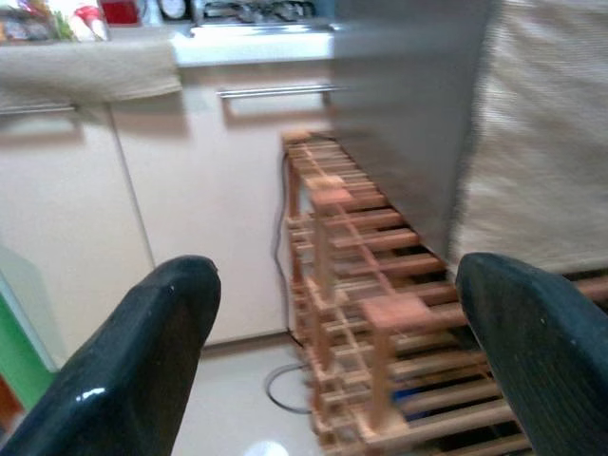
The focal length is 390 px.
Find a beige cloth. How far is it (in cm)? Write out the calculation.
Position in the image: (77, 73)
Endpoints: (85, 43), (90, 101)
Apparent size = sqrt((90 - 85)^2 + (101 - 43)^2) = 58 px
True size ≈ 8.7 cm
Depth = focal length * true size / apparent size = 390 * 8.7 / 58 = 58.5 cm
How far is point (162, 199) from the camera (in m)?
0.753
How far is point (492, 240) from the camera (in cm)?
33.3
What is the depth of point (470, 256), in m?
0.096
